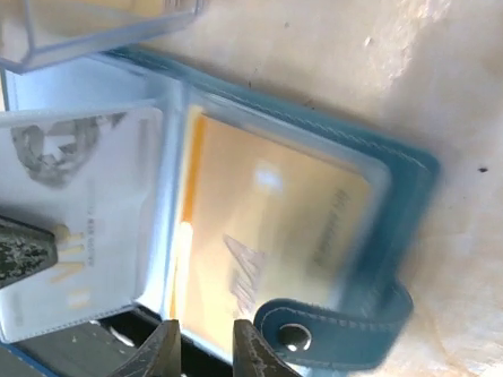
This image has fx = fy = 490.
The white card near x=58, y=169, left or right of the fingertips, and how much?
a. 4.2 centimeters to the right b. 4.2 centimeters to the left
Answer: b.
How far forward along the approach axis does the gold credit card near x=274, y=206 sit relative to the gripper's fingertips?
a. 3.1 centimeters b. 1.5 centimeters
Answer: a.
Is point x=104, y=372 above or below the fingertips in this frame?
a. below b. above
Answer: a.
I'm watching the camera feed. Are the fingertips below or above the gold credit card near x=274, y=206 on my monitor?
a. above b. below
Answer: b.
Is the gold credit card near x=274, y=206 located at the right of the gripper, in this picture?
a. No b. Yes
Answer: b.
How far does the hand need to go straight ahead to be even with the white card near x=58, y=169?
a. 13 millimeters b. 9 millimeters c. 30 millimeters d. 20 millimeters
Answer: c.
